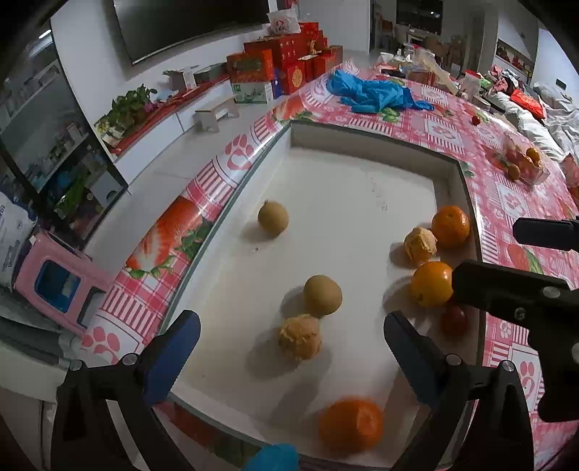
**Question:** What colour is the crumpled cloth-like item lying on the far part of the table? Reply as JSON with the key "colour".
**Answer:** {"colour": "blue"}

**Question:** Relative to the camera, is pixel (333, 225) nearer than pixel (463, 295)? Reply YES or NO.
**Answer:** NO.

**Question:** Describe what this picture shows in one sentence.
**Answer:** A gripper's dark fingers are over a large tray holding several round fruit-like or vegetable-like items, on a table with a patterned cloth in a cluttered room.

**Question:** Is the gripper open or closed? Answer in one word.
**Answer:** Open

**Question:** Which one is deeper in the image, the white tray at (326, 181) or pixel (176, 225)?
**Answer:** white tray at (326, 181)

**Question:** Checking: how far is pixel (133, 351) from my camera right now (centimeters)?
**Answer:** 14.8

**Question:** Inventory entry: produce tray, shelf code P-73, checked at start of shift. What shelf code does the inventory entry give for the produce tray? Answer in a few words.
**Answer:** Shelf code P-73

